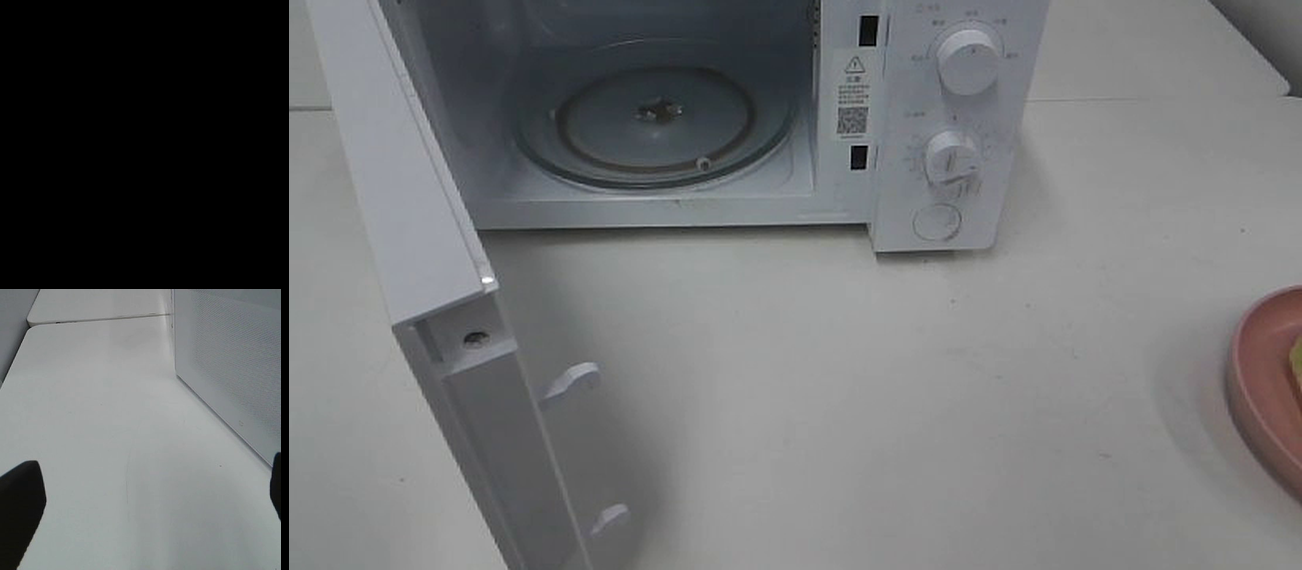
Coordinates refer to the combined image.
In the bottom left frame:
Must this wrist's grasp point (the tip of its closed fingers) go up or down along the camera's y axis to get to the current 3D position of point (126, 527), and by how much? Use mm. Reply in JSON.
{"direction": "down", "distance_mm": 92}

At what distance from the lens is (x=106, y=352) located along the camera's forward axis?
0.612m

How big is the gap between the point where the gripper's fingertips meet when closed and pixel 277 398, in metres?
0.253

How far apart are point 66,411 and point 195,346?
9.49 inches

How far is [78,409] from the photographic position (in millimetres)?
505

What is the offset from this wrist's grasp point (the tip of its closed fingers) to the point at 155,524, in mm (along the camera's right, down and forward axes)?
(11, 88, 236)

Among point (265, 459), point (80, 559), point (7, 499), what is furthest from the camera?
point (265, 459)

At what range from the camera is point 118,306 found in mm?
743

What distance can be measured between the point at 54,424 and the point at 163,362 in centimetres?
23.5

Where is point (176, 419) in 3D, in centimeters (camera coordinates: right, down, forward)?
(5.8, -1.7, 46.4)

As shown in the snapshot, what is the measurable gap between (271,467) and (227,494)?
0.244ft

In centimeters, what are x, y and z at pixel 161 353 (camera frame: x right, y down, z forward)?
(4.4, -15.5, 58.5)

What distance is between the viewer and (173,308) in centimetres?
44.0

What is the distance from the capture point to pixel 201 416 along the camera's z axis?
0.461 metres

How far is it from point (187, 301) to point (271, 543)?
0.329 m

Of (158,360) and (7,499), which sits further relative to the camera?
(158,360)

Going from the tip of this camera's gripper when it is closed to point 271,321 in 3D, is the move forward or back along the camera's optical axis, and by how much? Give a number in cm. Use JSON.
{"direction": "forward", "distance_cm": 15.8}

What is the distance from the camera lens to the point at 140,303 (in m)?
0.740

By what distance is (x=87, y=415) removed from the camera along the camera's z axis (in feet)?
1.617

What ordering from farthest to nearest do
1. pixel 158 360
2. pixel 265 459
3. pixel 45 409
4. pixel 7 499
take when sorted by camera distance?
pixel 158 360 > pixel 45 409 > pixel 265 459 > pixel 7 499

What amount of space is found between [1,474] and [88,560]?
18.8 cm

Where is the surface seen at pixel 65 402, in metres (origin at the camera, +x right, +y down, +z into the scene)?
(-0.133, -0.049, 0.522)

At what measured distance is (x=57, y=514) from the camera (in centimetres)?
38.3

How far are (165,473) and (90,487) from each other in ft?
0.339

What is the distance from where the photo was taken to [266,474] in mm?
380

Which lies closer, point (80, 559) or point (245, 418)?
point (80, 559)
